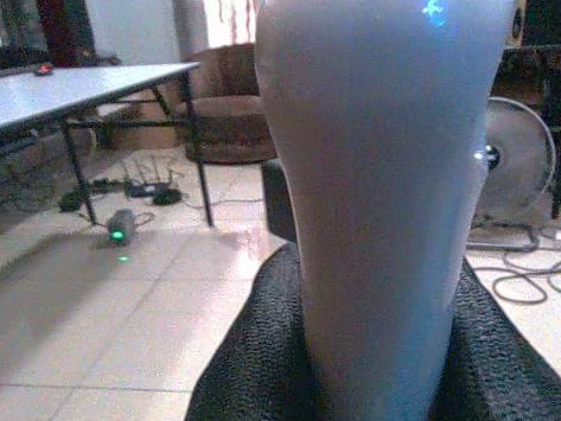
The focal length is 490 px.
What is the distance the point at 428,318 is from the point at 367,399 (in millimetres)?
13

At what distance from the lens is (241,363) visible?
0.062 metres

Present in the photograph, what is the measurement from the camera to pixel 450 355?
0.065 m

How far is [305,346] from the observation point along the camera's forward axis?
0.063 m

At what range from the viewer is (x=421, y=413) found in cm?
6.2

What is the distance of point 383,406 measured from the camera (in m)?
0.059

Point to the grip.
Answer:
(380, 189)

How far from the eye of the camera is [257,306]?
7.2cm

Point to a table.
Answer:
(42, 91)

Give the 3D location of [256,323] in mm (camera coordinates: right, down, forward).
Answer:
(-3, 16, 68)

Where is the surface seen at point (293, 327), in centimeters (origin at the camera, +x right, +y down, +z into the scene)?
(0.2, 1.6, 6.6)

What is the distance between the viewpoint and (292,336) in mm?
65

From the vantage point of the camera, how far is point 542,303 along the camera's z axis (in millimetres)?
1255

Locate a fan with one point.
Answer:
[522,168]
